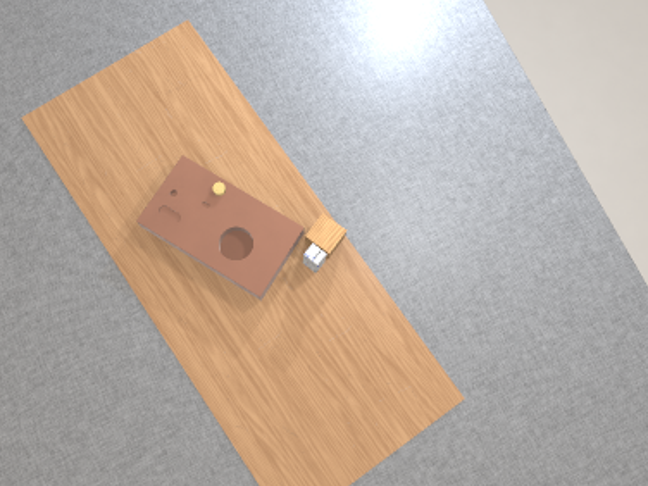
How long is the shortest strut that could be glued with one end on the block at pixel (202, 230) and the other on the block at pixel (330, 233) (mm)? 8 millimetres
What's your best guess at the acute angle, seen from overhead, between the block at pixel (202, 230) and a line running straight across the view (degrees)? 31 degrees
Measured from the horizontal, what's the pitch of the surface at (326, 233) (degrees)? 0 degrees
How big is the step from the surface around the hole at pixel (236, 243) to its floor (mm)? 19 millimetres
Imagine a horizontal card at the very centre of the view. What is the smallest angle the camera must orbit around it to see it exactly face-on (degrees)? 14 degrees
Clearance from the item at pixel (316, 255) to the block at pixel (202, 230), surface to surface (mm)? 20 millimetres
